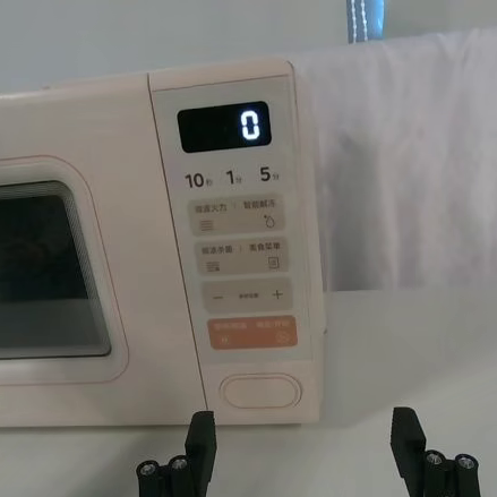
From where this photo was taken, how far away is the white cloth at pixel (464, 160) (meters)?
Estimated at 0.591 meters.

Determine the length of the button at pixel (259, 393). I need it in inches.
around 2.3 inches

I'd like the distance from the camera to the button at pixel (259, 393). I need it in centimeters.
The camera is 31.3 centimeters from the button at pixel (259, 393).

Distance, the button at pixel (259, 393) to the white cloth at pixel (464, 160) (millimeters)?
Around 447 millimeters, point to point.

